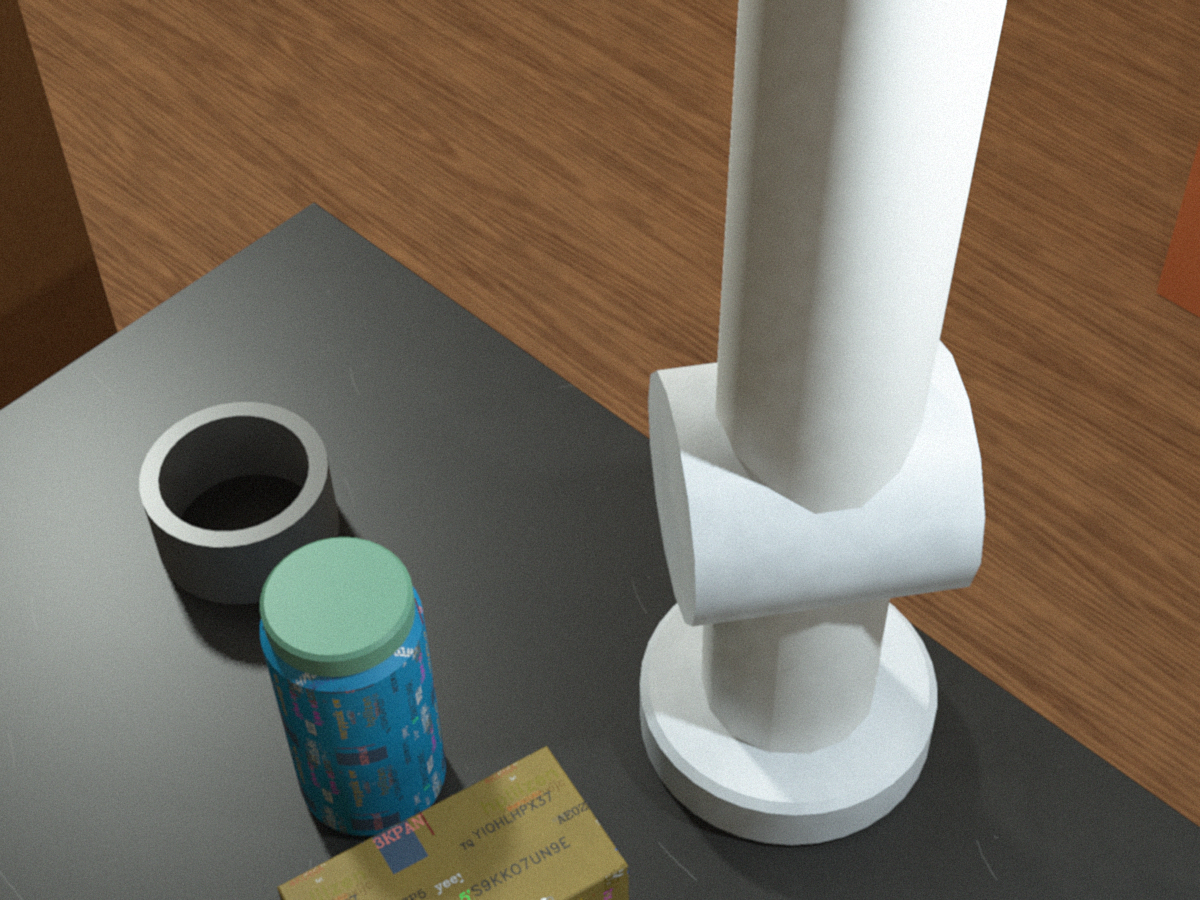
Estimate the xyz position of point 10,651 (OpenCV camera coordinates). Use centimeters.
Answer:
(-29.4, 10.1, 97.5)

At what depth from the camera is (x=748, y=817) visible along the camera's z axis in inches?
34.68

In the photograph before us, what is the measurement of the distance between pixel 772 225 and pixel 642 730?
35.6cm

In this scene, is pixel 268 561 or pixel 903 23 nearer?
pixel 903 23

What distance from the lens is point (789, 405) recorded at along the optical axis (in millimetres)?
703

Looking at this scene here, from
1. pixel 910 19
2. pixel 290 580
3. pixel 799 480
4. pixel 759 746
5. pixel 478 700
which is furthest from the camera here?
pixel 478 700

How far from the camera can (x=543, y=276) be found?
2.470 meters

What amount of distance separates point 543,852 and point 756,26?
382 mm

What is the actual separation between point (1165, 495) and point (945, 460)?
156.0cm

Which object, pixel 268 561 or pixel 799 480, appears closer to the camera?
pixel 799 480

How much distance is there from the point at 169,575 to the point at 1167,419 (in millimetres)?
1574

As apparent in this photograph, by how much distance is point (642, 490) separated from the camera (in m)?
1.034

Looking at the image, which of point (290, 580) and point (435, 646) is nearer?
point (290, 580)

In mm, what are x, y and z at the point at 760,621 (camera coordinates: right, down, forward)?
(67, 72, 817)

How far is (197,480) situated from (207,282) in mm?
160

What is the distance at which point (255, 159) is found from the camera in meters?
2.623

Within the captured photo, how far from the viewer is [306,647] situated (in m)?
0.796

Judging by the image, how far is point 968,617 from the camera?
2.121 metres

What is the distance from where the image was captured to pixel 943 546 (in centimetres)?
76.4

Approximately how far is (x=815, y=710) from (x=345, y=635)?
212 mm

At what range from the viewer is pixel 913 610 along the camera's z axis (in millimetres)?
2128

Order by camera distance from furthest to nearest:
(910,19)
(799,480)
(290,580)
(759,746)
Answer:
(759,746) > (290,580) > (799,480) > (910,19)

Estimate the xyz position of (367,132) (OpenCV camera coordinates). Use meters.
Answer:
(-0.316, -0.432, 2.654)
